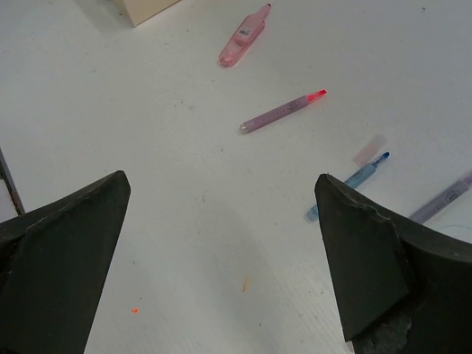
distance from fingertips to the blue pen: 0.23 meters
